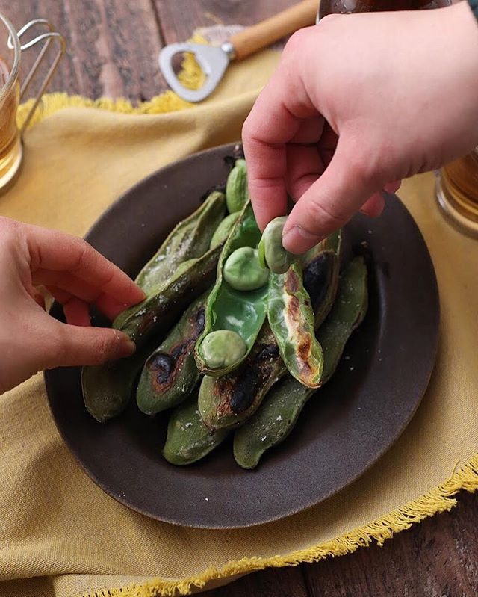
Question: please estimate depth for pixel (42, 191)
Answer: Around 67.2 centimetres.

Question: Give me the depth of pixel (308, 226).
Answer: Somewhere near 50.0 centimetres.

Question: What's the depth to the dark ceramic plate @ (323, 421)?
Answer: It's roughly 58.1 centimetres from the lens.

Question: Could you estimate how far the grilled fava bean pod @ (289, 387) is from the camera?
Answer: 57.5 centimetres, roughly.

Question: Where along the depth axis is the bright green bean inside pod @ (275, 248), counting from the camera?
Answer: 54.3 centimetres, roughly.

